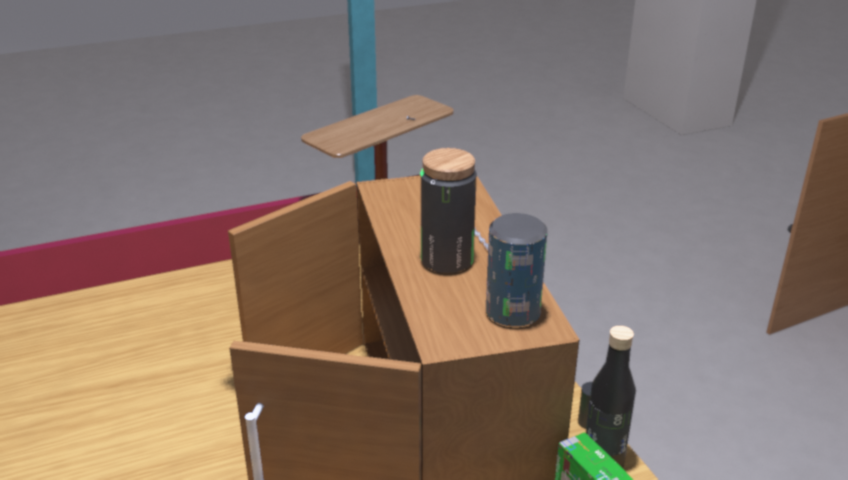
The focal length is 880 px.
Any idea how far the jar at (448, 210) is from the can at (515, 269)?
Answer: about 135 mm
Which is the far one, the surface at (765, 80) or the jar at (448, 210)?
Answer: the surface at (765, 80)
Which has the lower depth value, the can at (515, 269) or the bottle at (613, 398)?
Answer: the can
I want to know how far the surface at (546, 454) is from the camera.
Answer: about 1097 mm
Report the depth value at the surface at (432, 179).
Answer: about 1070 mm
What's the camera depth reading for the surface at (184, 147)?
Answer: about 3905 mm
